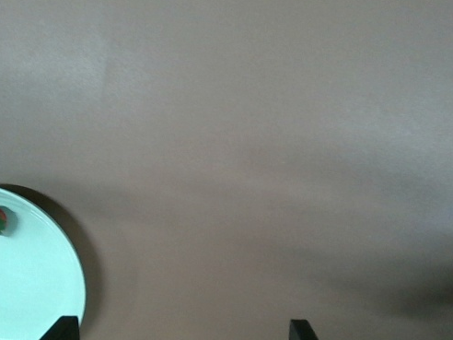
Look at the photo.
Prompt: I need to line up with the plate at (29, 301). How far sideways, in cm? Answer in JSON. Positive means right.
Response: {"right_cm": -17.6}

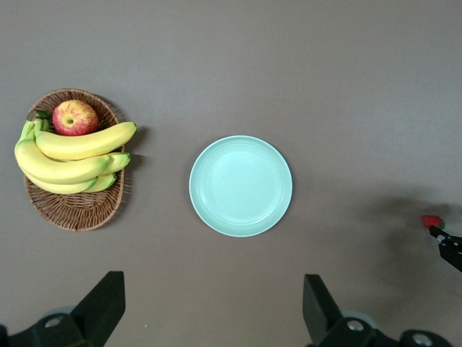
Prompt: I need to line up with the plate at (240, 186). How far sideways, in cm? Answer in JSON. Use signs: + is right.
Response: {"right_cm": 2.3}

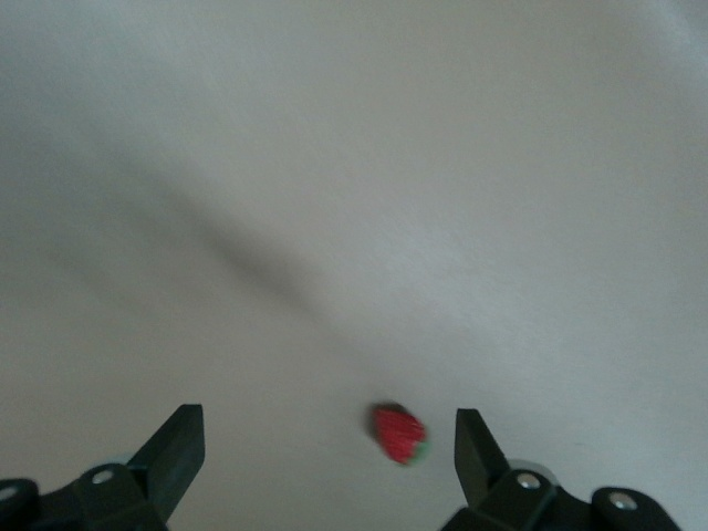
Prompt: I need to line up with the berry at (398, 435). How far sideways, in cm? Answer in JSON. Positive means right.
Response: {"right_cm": 3.5}

